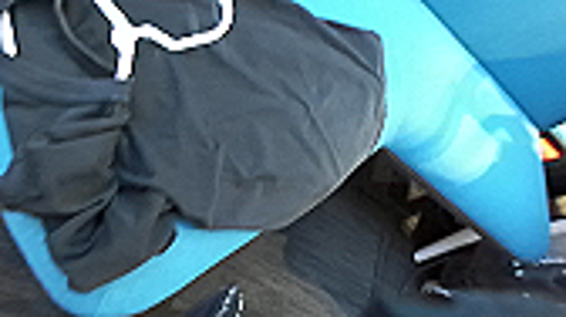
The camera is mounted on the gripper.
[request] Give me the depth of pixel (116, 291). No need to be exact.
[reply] around 34 centimetres
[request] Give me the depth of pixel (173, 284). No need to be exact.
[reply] around 39 centimetres
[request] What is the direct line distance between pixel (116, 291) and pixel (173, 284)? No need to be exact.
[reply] around 7 centimetres
